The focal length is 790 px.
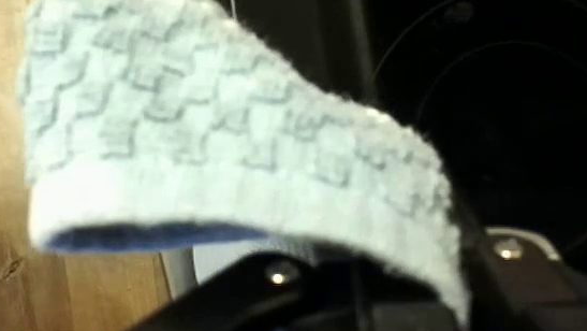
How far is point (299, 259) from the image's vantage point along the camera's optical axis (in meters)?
0.127

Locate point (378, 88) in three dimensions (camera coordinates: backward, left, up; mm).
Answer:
(-567, -61, 55)

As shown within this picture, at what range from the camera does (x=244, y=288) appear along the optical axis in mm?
117

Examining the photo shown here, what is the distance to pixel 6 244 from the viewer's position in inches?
53.33

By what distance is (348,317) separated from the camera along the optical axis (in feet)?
0.401

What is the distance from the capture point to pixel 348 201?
0.140m

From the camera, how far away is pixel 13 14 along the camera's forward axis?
141.0cm

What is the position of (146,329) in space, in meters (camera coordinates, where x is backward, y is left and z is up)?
(-0.108, 0.020, -0.022)

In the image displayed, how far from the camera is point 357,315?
0.110 meters

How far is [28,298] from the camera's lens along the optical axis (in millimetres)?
1350

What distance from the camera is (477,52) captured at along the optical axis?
1.909 ft
